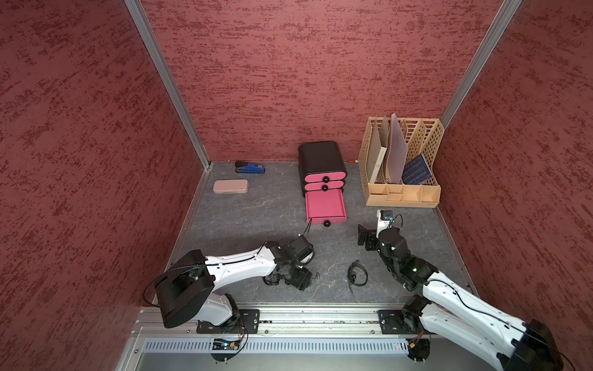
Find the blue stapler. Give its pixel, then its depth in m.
(241, 167), 1.187 m
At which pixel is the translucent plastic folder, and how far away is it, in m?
(396, 154), 1.049 m
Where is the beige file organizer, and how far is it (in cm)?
(396, 156), 104.0 cm
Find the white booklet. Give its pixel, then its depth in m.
(383, 151), 0.880 m
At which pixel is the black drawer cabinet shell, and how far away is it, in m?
(322, 156), 1.048 m
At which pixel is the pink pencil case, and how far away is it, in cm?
(220, 186), 110.4 cm
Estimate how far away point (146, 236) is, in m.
0.795
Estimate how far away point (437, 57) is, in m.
0.847
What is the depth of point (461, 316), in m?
0.503
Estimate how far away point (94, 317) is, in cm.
60.4
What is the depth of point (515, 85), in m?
0.717
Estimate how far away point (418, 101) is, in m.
0.992
